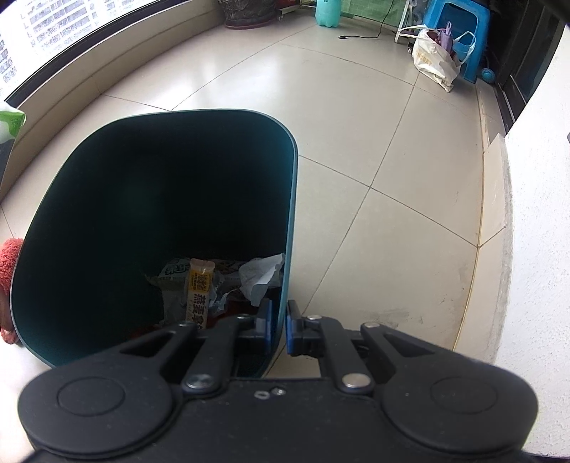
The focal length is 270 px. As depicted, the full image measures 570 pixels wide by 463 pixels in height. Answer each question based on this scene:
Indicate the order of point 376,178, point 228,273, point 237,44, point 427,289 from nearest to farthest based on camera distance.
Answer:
point 228,273 → point 427,289 → point 376,178 → point 237,44

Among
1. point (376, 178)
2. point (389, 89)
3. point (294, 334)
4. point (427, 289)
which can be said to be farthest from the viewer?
point (389, 89)

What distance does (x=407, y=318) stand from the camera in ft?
1.32

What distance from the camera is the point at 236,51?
2.802 feet

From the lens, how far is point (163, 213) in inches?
12.32

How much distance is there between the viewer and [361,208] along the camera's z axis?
1.658ft

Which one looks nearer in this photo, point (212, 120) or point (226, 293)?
point (212, 120)

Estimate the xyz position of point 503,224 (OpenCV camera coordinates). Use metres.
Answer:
(0.419, -0.034, 0.378)

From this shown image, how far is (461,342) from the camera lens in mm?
357

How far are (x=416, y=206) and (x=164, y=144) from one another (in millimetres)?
488

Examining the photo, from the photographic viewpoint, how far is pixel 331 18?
983 millimetres

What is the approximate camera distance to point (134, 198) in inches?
9.94

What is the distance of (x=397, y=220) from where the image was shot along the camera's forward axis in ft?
1.62

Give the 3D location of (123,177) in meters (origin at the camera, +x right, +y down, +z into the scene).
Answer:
(-0.160, -0.064, 0.225)

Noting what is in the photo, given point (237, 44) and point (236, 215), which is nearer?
point (236, 215)

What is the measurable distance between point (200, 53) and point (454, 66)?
1035 millimetres

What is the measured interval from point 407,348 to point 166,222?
32.6cm

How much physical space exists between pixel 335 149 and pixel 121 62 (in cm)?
97.7

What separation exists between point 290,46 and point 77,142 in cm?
88.0

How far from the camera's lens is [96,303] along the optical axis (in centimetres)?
22.0

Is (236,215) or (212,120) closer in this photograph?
(212,120)

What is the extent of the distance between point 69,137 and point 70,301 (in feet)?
2.73

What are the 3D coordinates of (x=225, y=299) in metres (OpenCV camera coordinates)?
(-0.068, 0.067, 0.302)
